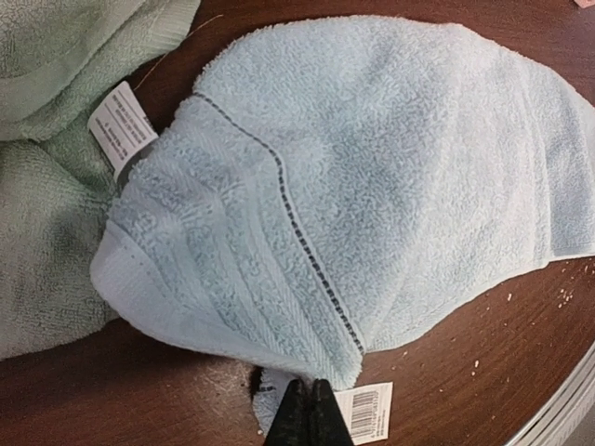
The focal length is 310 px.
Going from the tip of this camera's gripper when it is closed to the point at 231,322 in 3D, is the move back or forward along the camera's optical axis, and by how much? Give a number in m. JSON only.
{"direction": "forward", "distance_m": 0.021}

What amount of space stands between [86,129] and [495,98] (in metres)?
0.22

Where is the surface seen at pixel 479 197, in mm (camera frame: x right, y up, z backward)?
(97, 19, -155)

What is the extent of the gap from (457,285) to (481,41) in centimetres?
15.5

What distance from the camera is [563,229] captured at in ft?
0.62

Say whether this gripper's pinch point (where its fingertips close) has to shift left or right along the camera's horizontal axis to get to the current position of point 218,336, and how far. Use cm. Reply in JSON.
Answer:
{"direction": "left", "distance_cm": 3.4}

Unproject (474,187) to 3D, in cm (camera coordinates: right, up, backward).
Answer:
(9.3, 2.5, -15.4)

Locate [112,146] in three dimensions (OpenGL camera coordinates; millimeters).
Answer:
(-70, 31, -96)

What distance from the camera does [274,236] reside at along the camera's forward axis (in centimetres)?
11.7

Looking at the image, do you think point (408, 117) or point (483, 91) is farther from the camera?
point (483, 91)

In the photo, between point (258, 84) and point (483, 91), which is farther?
point (483, 91)

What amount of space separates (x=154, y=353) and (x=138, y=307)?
0.04m

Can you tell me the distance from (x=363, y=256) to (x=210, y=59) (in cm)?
10.9

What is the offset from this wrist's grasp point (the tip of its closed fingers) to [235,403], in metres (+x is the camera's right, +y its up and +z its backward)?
(-0.034, -0.028, -0.037)

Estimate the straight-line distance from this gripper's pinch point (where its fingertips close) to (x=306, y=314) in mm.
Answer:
33

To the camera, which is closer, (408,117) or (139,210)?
(139,210)

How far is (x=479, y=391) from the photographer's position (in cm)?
17.8

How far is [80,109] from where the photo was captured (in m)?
0.10

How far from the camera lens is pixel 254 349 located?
0.11m

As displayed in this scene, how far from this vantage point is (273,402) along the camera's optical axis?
0.413 ft

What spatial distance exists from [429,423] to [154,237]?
0.19 m

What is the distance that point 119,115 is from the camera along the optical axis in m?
0.10

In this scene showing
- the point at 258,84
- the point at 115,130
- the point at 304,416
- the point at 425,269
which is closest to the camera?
the point at 304,416

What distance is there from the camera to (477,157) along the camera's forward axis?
15.4 centimetres

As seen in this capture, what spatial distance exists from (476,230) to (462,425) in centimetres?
14.2

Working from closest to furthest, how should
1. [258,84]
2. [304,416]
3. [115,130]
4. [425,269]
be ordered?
[304,416] → [115,130] → [258,84] → [425,269]

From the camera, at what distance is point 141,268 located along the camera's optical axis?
0.326 ft
